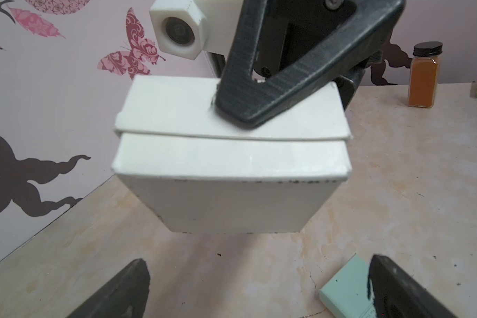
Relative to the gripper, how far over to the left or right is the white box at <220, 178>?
1.1 cm to the left
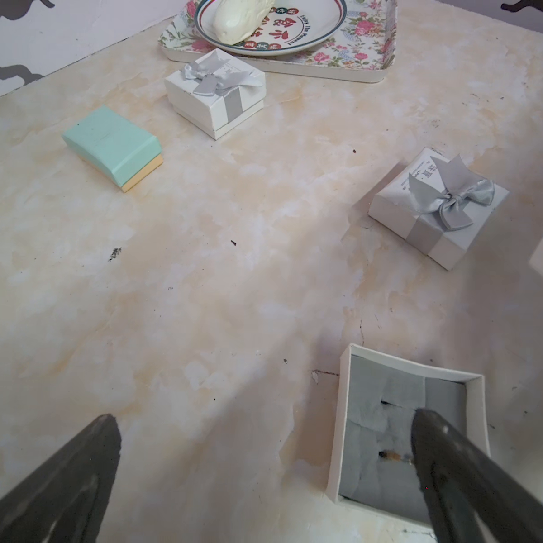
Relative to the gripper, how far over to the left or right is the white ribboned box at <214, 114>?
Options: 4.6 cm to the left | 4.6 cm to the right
4.6 cm to the left
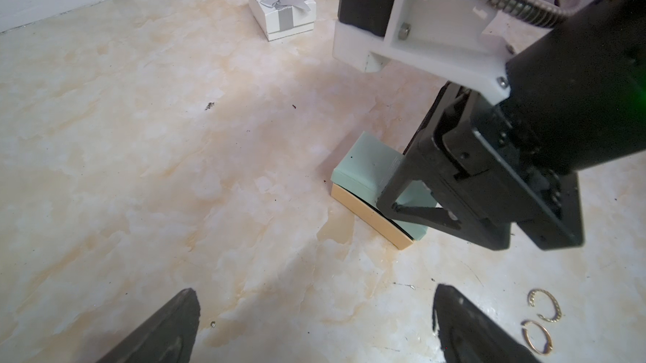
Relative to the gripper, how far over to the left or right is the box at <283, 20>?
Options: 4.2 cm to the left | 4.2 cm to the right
4.2 cm to the left
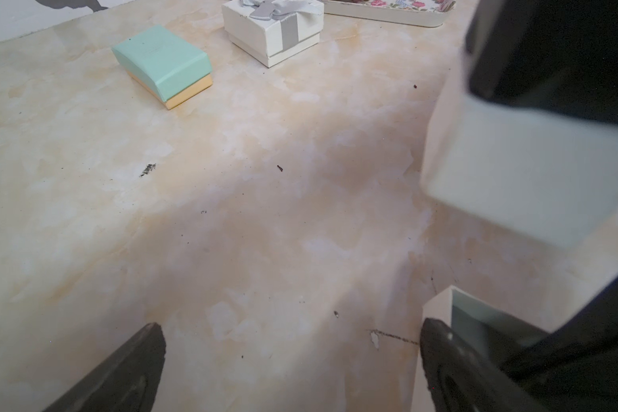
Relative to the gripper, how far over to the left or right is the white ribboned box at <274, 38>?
1.4 cm to the left
